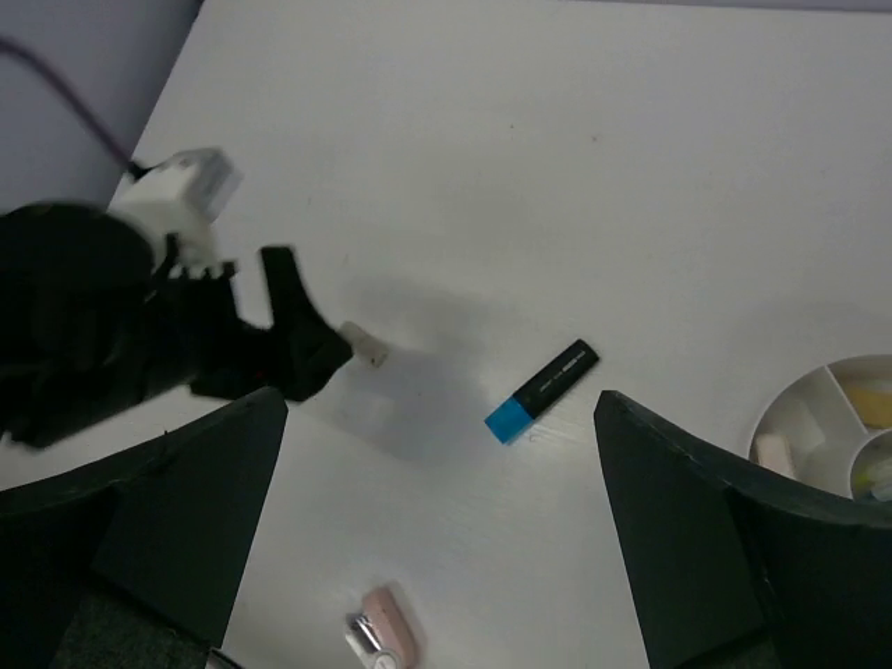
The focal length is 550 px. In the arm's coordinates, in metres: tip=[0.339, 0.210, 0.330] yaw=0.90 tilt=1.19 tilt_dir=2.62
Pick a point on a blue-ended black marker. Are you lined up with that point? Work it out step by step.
Blue-ended black marker: pixel (574, 363)
Where the gripper would land if it went straight down: (585, 464)
Offset right in the picture: about -0.002 m
Offset up in the picture: about 0.078 m
Picture right, in the arm's axes = (cos(yaw), sin(yaw)) = (cos(0.90), sin(0.90)) = (0.622, 0.783)
Picture up, in the arm's axes = (-sin(yaw), cos(yaw)) = (-0.783, 0.622)
Move = offset right * picture right + offset up * picture up = -0.002 * (0.622, 0.783) + 0.078 * (-0.783, 0.622) = (-0.062, 0.047) m
Target = tip + move = (0.339, 0.210) + (-0.062, 0.047) = (0.277, 0.257) m
Length of the move = sqrt((-0.062)^2 + 0.047^2) = 0.078 m
Lined up (within 0.02 m)? 0.078 >= 0.02, so no
